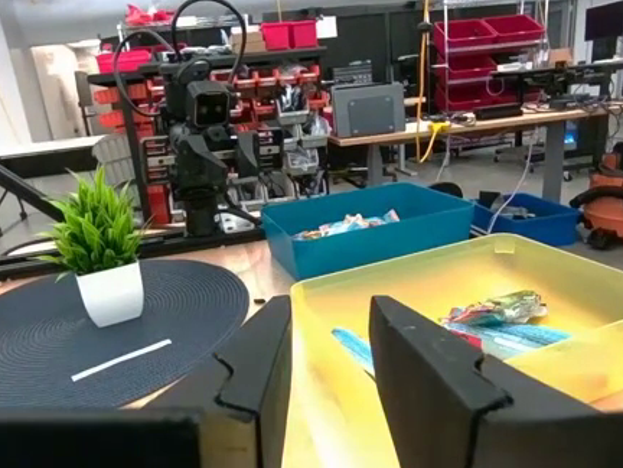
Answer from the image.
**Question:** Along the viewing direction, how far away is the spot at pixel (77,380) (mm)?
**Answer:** The spot at pixel (77,380) sits about 413 millimeters away.

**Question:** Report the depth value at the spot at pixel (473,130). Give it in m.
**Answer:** About 2.496 meters.

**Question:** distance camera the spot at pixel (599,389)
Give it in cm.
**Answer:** Around 34.1 centimeters.

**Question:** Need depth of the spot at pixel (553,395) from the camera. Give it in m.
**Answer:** The camera is 0.064 meters from the spot at pixel (553,395).

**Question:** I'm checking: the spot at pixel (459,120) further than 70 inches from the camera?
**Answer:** Yep.

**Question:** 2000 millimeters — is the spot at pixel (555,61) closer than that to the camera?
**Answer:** Nope.

